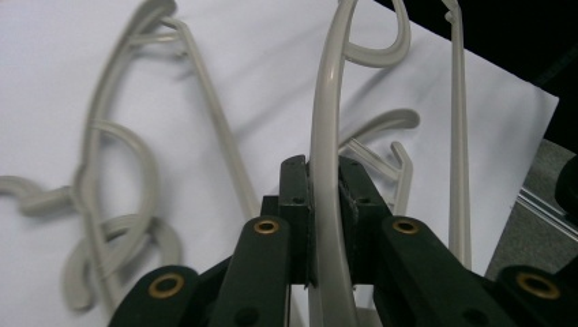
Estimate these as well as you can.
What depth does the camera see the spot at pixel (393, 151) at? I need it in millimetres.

253 millimetres, roughly.

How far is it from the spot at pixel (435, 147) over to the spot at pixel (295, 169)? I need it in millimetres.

Straight line: 223 millimetres.

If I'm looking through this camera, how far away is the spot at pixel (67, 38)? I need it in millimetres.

The camera is 284 millimetres from the spot at pixel (67, 38).

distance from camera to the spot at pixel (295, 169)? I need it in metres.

Somewhere near 0.099 metres.

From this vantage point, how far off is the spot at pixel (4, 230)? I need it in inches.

7.2 inches or so.

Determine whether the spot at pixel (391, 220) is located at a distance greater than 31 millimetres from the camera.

Yes

